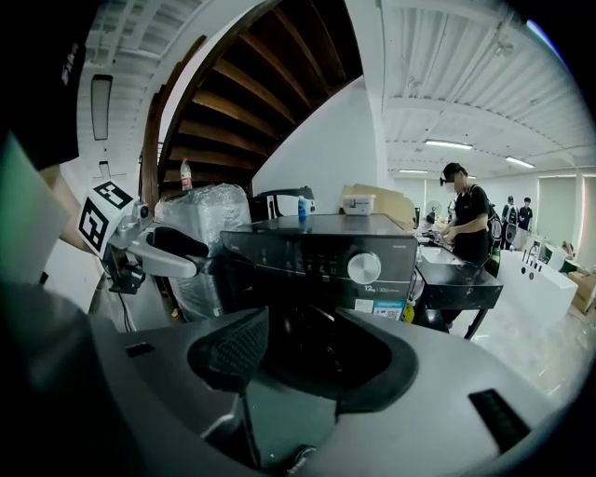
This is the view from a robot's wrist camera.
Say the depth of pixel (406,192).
4561 mm.

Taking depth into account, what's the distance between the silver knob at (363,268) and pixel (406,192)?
6152 mm.

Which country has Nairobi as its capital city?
Nairobi is the capital city of Kenya.

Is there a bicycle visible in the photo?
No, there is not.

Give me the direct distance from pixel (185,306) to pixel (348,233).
1188 mm.

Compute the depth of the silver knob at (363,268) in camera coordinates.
256 mm.

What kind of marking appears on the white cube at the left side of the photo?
Black-and-white square marker patterns

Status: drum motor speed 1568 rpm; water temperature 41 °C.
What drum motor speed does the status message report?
1568 rpm

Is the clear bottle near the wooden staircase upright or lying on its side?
The bottle is standing upright.

